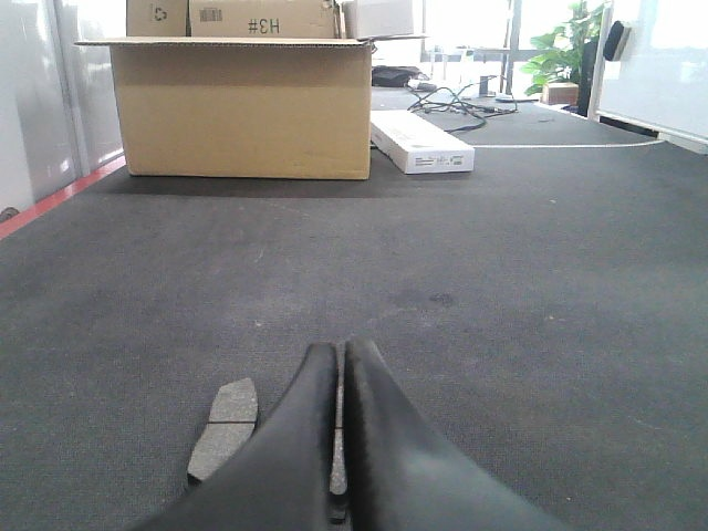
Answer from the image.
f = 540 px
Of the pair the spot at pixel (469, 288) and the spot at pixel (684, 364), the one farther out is the spot at pixel (469, 288).
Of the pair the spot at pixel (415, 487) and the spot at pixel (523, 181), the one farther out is the spot at pixel (523, 181).
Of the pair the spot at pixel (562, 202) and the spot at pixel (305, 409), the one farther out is the spot at pixel (562, 202).
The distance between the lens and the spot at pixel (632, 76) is one hundred sixty centimetres.
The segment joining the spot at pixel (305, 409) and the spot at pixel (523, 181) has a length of ninety-eight centimetres.
